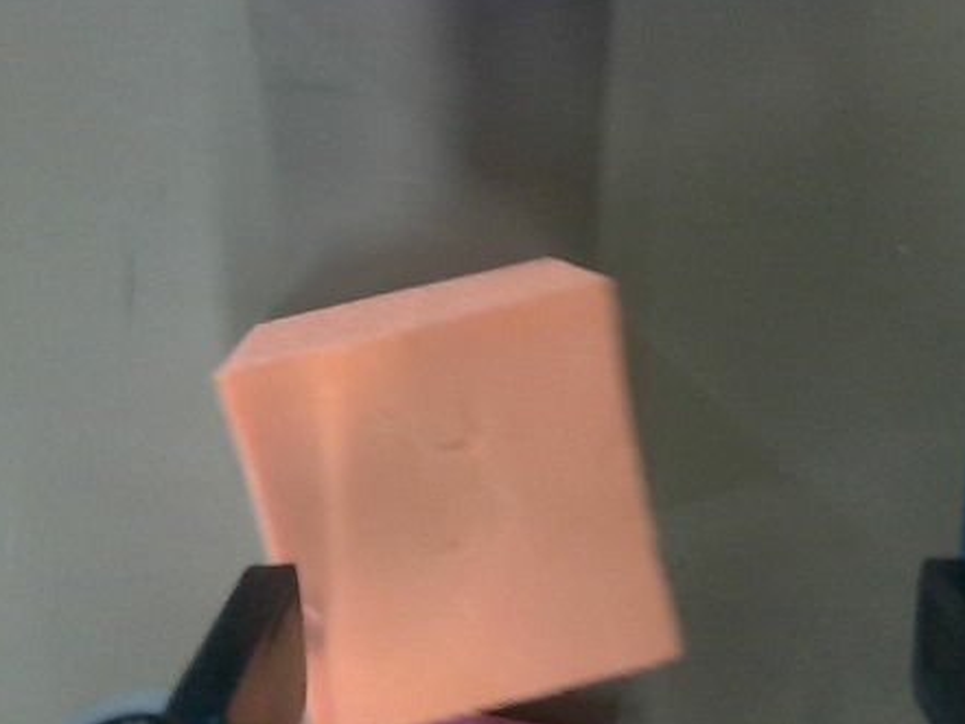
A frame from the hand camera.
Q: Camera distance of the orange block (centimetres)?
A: 15.2
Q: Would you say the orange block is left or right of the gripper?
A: left
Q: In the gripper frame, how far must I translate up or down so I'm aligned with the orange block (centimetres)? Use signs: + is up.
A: +2.4
